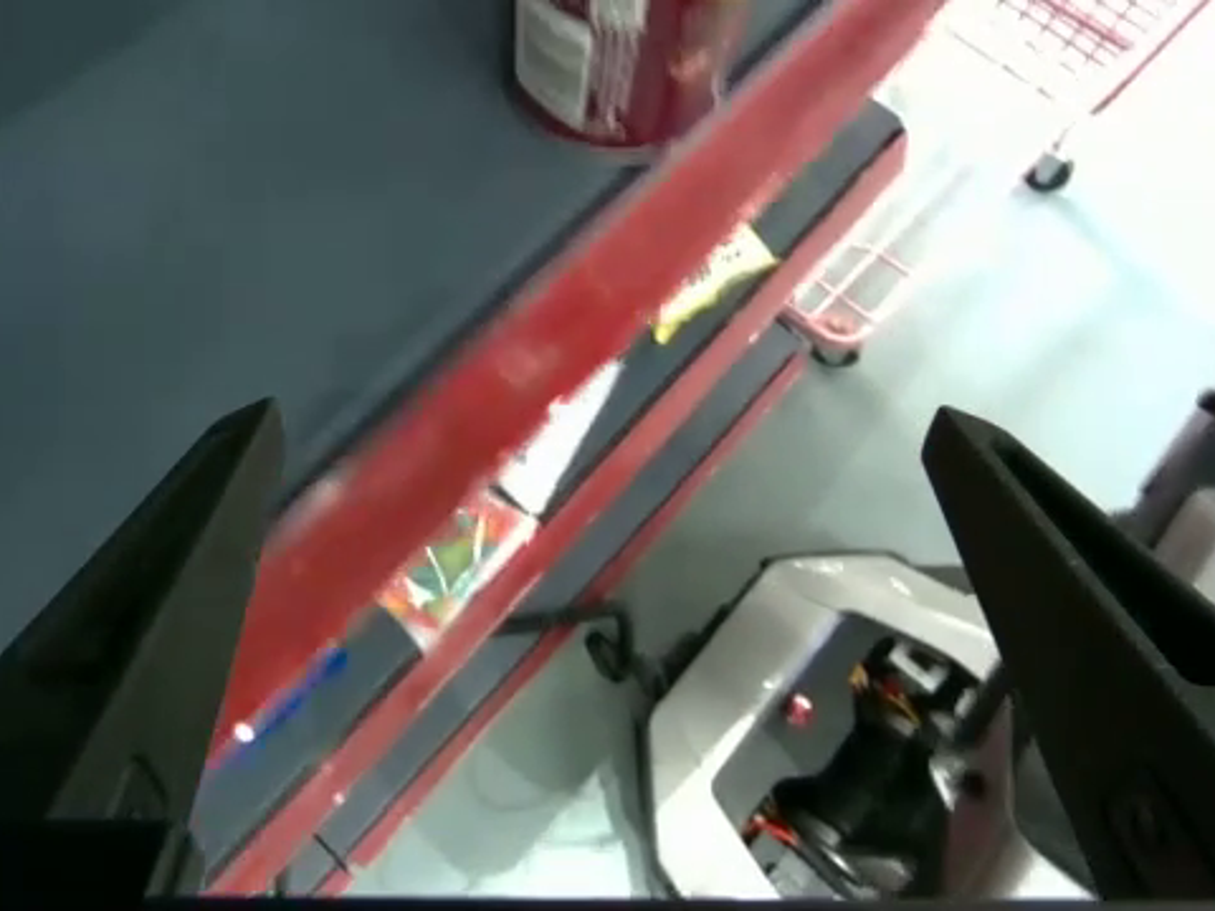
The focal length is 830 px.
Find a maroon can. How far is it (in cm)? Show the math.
Pixel: (626, 61)
Edge pixels: (515, 74), (725, 74)
Apparent span = 725 − 515 = 210 px
Actual span ≈ 5.8 cm
Depth = focal length × actual span ÷ apparent span = 830 × 5.8 ÷ 210 = 22.9 cm
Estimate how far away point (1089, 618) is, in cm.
8.8
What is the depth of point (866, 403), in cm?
123.3
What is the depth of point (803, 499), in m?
1.190
